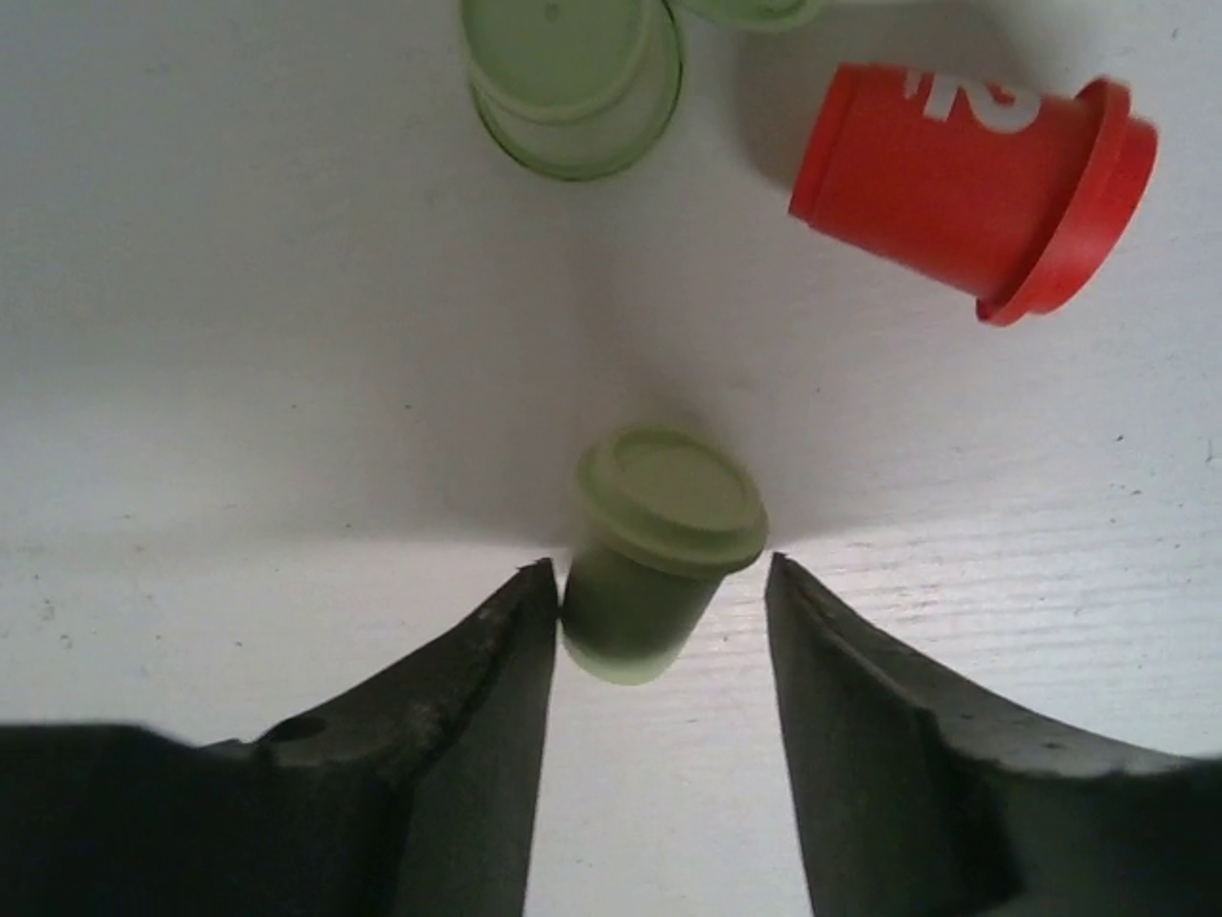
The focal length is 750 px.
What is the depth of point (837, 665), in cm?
9.8
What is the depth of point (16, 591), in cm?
17.7
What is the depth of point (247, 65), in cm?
13.2
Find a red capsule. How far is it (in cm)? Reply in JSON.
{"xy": [974, 176], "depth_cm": 10.2}
